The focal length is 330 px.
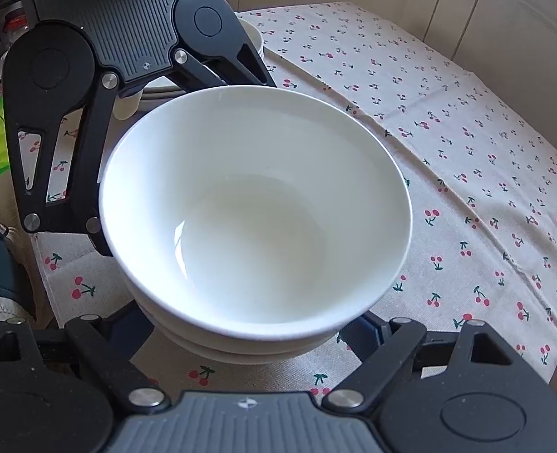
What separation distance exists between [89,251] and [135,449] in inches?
7.03

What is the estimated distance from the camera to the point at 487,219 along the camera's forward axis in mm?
257

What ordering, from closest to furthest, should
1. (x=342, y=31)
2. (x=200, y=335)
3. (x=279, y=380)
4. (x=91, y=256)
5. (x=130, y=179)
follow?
(x=200, y=335), (x=130, y=179), (x=279, y=380), (x=91, y=256), (x=342, y=31)

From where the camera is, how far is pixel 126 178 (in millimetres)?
111

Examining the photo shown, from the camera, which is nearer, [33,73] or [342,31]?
[33,73]

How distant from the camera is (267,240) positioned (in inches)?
5.74

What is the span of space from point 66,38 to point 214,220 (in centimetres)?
10.5

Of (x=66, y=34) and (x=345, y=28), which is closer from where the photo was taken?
(x=66, y=34)

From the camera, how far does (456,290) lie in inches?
8.41

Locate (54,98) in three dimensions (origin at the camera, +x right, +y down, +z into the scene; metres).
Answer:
(-0.089, -0.052, 0.107)

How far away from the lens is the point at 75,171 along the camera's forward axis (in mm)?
119

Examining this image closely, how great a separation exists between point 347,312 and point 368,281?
21mm

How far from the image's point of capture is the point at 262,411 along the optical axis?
53 mm

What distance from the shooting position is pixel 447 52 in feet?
2.119

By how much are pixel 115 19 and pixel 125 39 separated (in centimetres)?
1.1

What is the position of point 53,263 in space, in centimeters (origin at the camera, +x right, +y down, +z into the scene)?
(-14.1, 2.4, 17.9)

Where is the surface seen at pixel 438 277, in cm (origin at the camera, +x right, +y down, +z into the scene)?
(11.3, 3.6, 21.8)

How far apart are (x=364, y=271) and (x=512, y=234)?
23.2 centimetres

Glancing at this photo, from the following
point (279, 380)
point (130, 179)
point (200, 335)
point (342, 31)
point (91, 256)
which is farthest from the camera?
point (342, 31)

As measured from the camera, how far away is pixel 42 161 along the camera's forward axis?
10.8 centimetres

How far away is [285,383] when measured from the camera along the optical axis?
165mm

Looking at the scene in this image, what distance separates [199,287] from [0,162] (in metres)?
0.624

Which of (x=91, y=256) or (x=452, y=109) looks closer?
(x=91, y=256)
